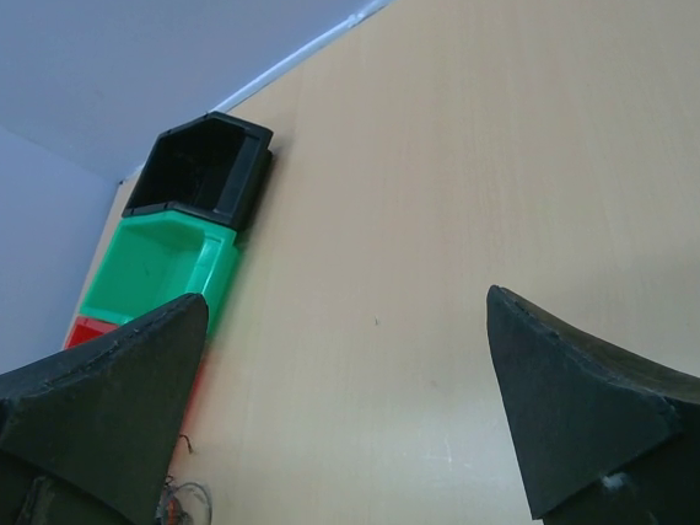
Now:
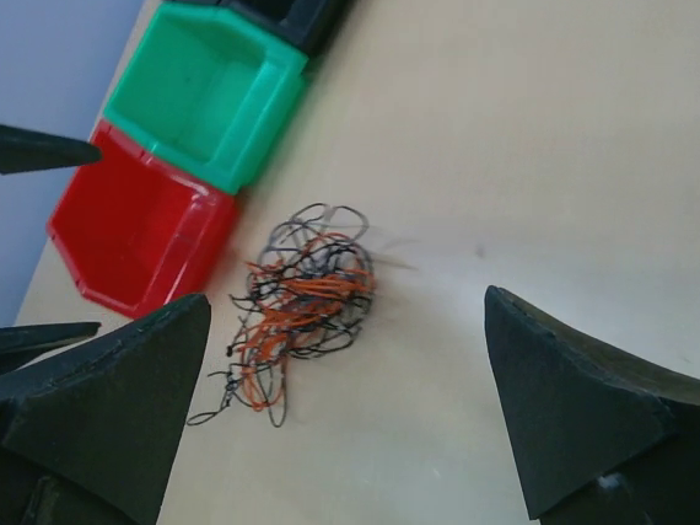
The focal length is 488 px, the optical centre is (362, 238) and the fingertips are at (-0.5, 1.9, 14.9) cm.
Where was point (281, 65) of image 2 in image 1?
[217, 240]
